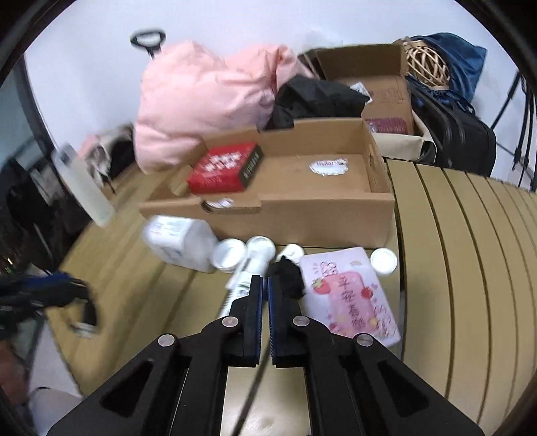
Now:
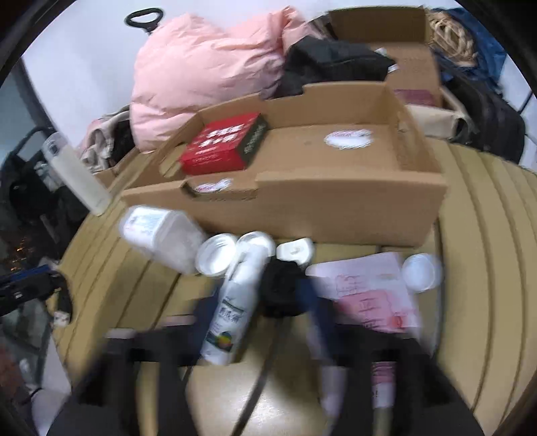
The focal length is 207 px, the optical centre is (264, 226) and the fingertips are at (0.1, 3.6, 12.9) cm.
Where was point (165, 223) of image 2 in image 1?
[192, 228]
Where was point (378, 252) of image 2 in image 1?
[352, 249]
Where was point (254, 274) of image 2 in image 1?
[262, 265]
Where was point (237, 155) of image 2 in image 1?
[238, 178]
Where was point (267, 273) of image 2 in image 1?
[273, 266]
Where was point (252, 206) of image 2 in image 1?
[256, 218]
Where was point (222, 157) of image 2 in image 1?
[226, 180]
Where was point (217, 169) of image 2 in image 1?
[221, 189]
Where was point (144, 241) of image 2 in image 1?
[173, 243]
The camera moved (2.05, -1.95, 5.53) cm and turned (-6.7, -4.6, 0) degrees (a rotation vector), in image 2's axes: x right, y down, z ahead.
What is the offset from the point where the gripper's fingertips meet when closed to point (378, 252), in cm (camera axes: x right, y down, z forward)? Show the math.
In image 1: (352, 249)
Lens distortion: large, but it has little effect on this depth
Corrected for the turn = (352, 249) rotated by (6.7, 4.6, 0) degrees = (372, 225)
Disparity in y = 225 − 252 = -27 px
Pixels from centre = 225 − 226 = -1 px
Depth = (focal length × move down − pixels from centre × move ahead) / disparity = (207 × (-1.95) − (-1) × 5.53) / (-27) = (-403.65 − (-5.53)) / (-27) = -398.12 / (-27) = 14.7 cm
Right of the camera ≈ 9.1 cm
Down from the camera ≈ 2.0 cm
Offset = (right, down, depth) − fingertips = (9.1, 2.0, 14.7) − (0.1, 3.6, 12.9) = (9.0, -1.6, 1.8) cm
If I closed now, would that point be between the fingertips? no
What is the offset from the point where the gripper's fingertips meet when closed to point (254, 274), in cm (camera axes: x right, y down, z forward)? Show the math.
In image 1: (262, 265)
Lens distortion: small
Corrected for the turn = (262, 265) rotated by (6.7, 4.6, 0) degrees = (279, 240)
Disparity in y = 240 − 274 = -34 px
Pixels from centre = 240 − 226 = 14 px
Depth = (focal length × move down − pixels from centre × move ahead) / disparity = (207 × (-1.95) − 14 × 5.53) / (-34) = (-403.65 − 77.42) / (-34) = -481.07 / (-34) = 14.1 cm
Right of the camera = (x − centre x) × depth / focal length = (254 − 264) × 14.1 / 207 = -0.7 cm
Down from the camera = (y − centre y) × depth / focal length = (274 − 226) × 14.1 / 207 = 3.3 cm
Offset = (right, down, depth) − fingertips = (-0.7, 3.3, 14.1) − (0.1, 3.6, 12.9) = (-0.8, -0.3, 1.2) cm
If I closed now, would that point be between the fingertips? maybe
